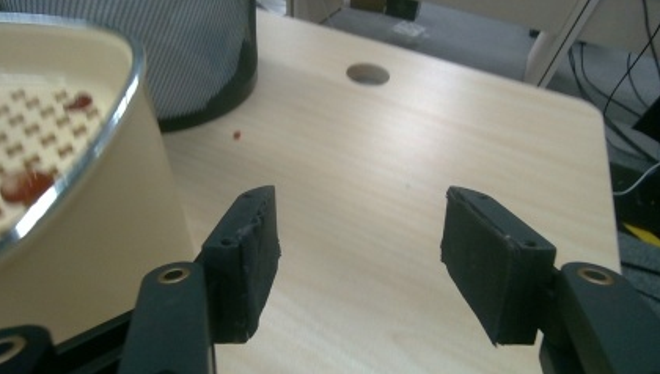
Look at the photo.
From the camera's viewpoint, the farther of point (359, 58) and point (572, 41) is point (572, 41).
The vector from point (508, 69) to point (572, 41) has a length of 0.47 metres.
The camera is separated from point (508, 69) by 1.74 metres.
The camera is separated from point (522, 62) by 1.80 metres.
Of point (396, 38) and point (187, 123), the one sitting further away is point (396, 38).
The picture puts point (585, 124) at a depth of 0.36 metres.
A string stretched from point (585, 124) to point (187, 123) would measure 0.40 metres.
The real-world distance between point (396, 38) and point (522, 62) is approximately 0.68 metres.
